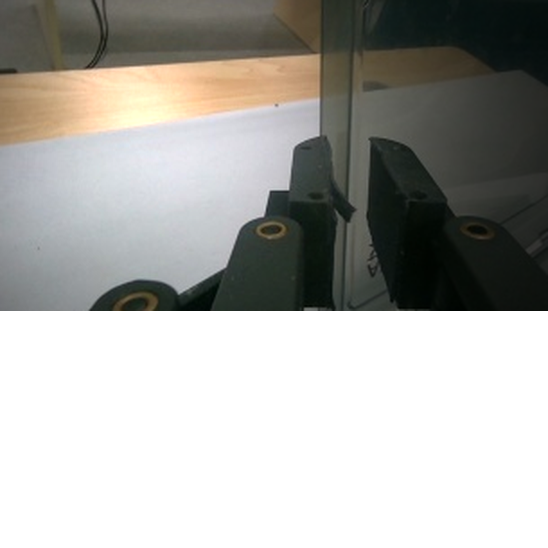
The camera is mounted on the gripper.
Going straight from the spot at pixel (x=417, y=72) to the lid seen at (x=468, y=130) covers 2.1 inches.
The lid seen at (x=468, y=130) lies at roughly 6.3 inches from the camera.
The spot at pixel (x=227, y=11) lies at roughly 82.9 inches from the camera.
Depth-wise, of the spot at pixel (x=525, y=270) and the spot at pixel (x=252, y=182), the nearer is the spot at pixel (x=525, y=270).
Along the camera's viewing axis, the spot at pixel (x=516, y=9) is 6.1 inches out.
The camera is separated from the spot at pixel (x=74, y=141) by 9.1 inches.
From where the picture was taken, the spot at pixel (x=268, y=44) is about 76.2 inches away.
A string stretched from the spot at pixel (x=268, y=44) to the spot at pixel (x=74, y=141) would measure 70.4 inches.
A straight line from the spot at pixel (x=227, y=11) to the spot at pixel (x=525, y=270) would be 86.9 inches long.
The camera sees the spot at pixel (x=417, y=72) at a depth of 4.9 inches.
